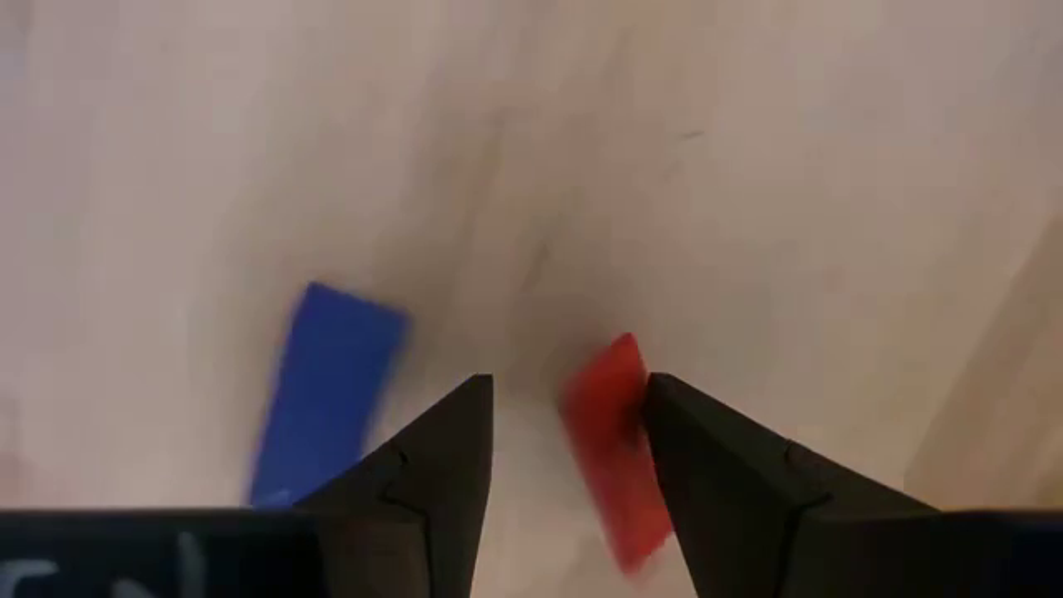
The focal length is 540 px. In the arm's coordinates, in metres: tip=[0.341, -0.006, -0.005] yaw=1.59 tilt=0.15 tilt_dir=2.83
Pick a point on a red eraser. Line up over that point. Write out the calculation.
Red eraser: at (615, 449)
Spot straight below the gripper: (579, 392)
Error right in the picture: about 0.007 m
Error up in the picture: about -0.011 m
Picture right, in the arm's axes = (cos(yaw), sin(yaw)) = (cos(1.59), sin(1.59)) = (-0.019, 1.000)
Picture up, in the arm's axes = (-sin(yaw), cos(yaw)) = (-1.000, -0.019)
Move = error right * picture right + error up * picture up = 0.007 * (-0.019, 1.000) + (-0.011) * (-1.000, -0.019) = (0.011, 0.007) m
New position = tip + move = (0.341, -0.006) + (0.011, 0.007) = (0.352, 0.001) m
Distance to move = sqrt(0.011^2 + 0.007^2) = 0.013 m
Lined up to begin with (within 0.02 m)? 0.013 < 0.02, so yes
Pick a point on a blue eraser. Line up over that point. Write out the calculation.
Blue eraser: at (326, 392)
Spot straight below the gripper: (579, 392)
Error right in the picture: about -0.050 m
Error up in the picture: about 0.001 m
Picture right, in the arm's axes = (cos(yaw), sin(yaw)) = (cos(1.59), sin(1.59)) = (-0.019, 1.000)
Picture up, in the arm's axes = (-sin(yaw), cos(yaw)) = (-1.000, -0.019)
Move = error right * picture right + error up * picture up = -0.050 * (-0.019, 1.000) + 0.001 * (-1.000, -0.019) = (0.000, -0.050) m
New position = tip + move = (0.341, -0.006) + (0.000, -0.050) = (0.341, -0.056) m
Distance to move = sqrt(0.000^2 + (-0.050)^2) = 0.050 m
Lined up to begin with (within 0.02 m)? 0.050 >= 0.02, so no
